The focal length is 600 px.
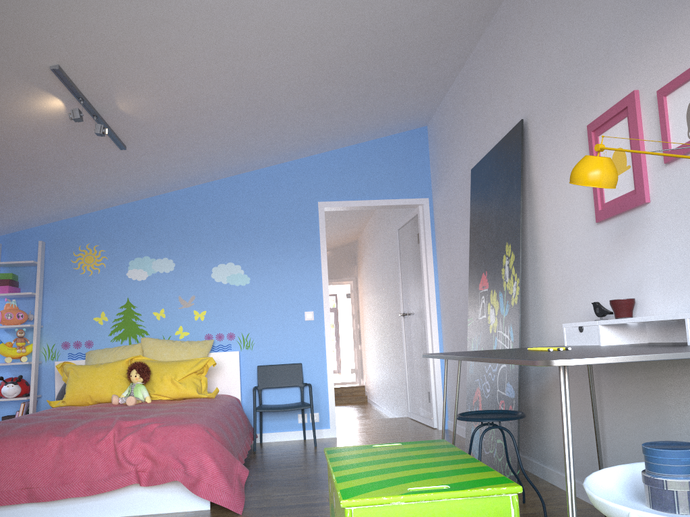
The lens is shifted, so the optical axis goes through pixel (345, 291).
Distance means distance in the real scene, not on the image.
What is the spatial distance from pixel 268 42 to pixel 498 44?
4.77ft

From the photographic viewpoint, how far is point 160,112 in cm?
375

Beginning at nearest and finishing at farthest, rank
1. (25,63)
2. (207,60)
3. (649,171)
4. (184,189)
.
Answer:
1. (649,171)
2. (25,63)
3. (207,60)
4. (184,189)

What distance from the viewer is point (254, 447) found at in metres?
4.78

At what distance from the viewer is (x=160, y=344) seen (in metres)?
4.94

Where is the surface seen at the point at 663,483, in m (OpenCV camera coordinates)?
(0.71, 0.43, 1.32)

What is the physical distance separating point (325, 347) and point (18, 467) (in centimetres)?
280

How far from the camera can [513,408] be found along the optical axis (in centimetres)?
324

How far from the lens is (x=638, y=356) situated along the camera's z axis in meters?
1.33

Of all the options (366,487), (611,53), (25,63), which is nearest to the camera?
(366,487)

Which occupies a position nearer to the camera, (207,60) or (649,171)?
(649,171)

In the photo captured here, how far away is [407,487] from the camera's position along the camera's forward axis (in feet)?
5.31

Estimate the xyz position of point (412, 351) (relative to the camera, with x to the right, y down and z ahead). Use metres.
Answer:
(0.69, 0.62, 6.11)

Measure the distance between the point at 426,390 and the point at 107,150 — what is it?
3450 millimetres

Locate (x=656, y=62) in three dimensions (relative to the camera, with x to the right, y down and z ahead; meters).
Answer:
(1.14, -0.83, 2.17)

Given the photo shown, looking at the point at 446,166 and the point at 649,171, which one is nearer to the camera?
the point at 649,171

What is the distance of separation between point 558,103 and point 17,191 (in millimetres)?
3708

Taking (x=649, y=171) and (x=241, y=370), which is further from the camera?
(x=241, y=370)

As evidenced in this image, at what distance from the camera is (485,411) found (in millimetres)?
2920

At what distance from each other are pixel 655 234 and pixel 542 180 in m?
1.02

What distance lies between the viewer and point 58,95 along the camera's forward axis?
3.19m

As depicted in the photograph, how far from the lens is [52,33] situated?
8.75 feet

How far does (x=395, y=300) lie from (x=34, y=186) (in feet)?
15.0
